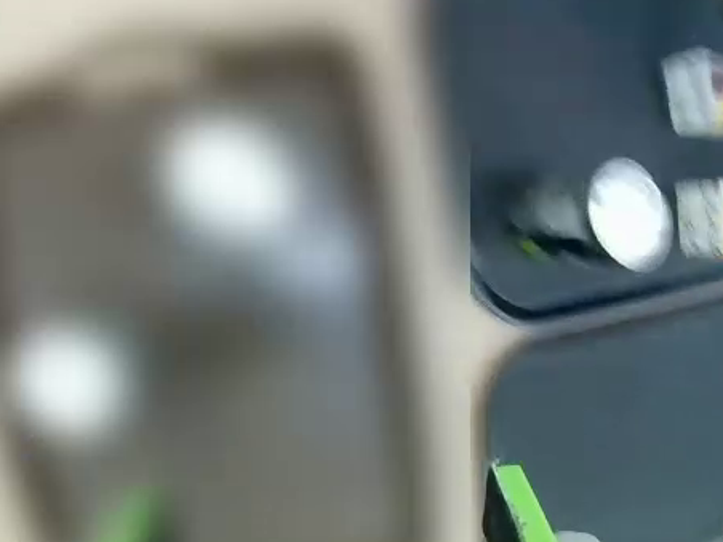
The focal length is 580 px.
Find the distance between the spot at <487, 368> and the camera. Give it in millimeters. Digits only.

409

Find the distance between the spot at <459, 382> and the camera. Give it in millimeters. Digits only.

406

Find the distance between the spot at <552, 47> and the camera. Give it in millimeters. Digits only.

398

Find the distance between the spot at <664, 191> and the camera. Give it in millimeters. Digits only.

429

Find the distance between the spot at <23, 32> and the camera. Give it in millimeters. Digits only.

325

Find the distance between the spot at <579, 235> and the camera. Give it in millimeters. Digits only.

308

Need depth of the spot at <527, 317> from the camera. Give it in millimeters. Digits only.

410

